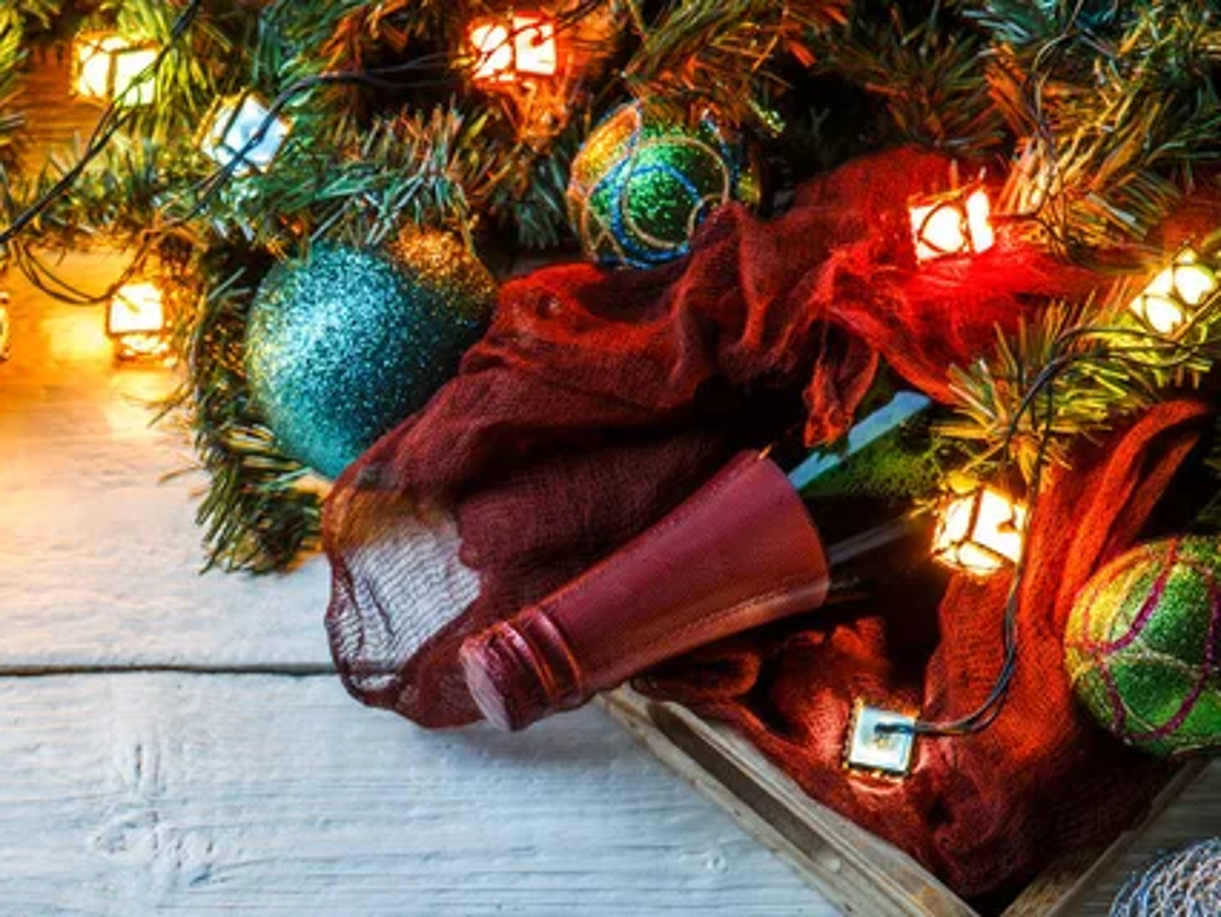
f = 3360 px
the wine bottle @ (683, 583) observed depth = 0.981 m
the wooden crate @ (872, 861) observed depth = 1.011 m
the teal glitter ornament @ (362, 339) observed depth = 1.023 m
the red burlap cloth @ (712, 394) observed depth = 1.014 m
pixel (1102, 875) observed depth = 1.028 m
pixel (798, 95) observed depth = 1.080 m
